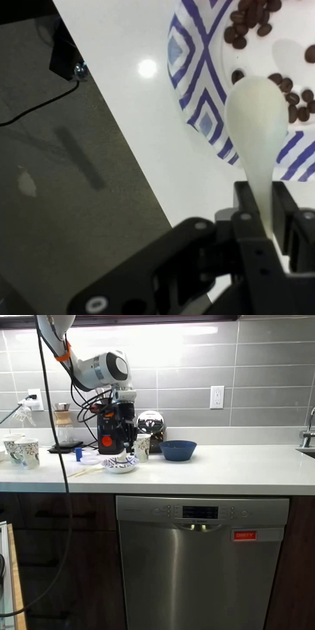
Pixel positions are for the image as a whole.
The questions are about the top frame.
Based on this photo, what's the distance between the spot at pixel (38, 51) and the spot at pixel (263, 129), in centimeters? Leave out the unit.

122.3

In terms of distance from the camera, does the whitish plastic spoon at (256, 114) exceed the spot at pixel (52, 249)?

no

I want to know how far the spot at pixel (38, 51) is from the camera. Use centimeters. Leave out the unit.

122.1

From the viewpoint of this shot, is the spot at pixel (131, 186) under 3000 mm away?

yes

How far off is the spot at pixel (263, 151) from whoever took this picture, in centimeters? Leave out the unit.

15.1

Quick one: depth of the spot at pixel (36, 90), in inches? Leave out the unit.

52.0

